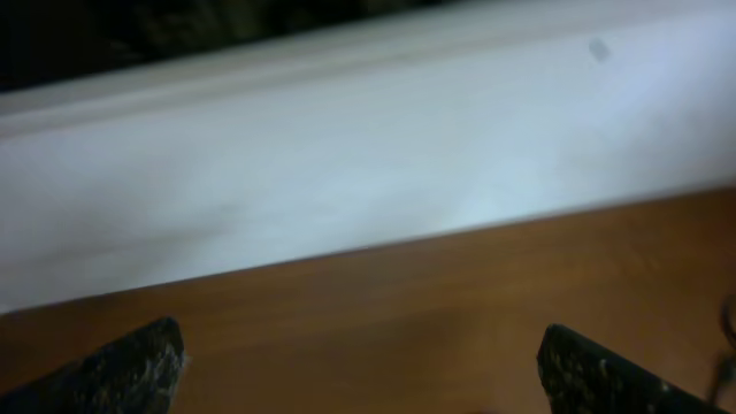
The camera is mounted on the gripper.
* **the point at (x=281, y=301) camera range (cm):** 66.2
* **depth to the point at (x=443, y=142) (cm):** 54.2
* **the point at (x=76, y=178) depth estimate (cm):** 50.1
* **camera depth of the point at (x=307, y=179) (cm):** 56.4
